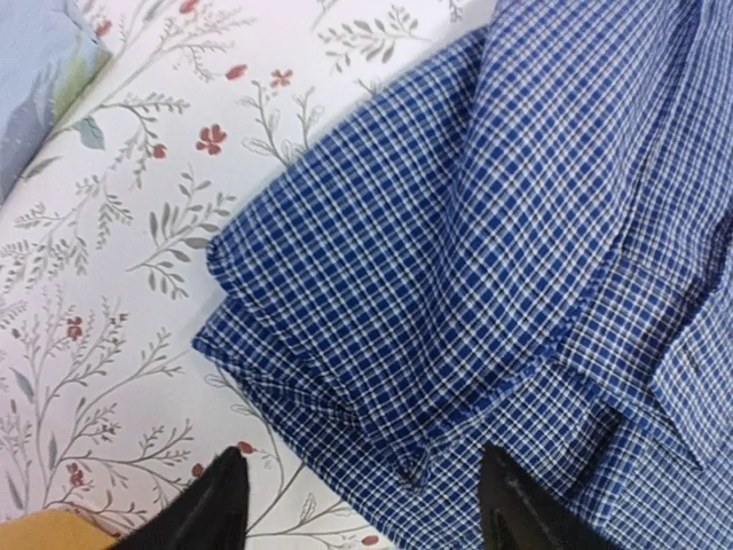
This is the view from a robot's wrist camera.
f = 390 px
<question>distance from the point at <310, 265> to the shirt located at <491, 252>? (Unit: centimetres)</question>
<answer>Straight line: 6 centimetres.</answer>
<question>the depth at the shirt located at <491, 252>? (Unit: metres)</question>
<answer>Roughly 0.12 metres.</answer>
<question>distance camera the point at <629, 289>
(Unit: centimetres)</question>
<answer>14 centimetres, roughly.</answer>
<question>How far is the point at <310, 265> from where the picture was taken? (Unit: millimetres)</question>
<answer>I'd say 143 millimetres.</answer>
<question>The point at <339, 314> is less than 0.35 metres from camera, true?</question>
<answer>yep</answer>
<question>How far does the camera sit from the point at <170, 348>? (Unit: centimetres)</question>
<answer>17 centimetres, roughly.</answer>
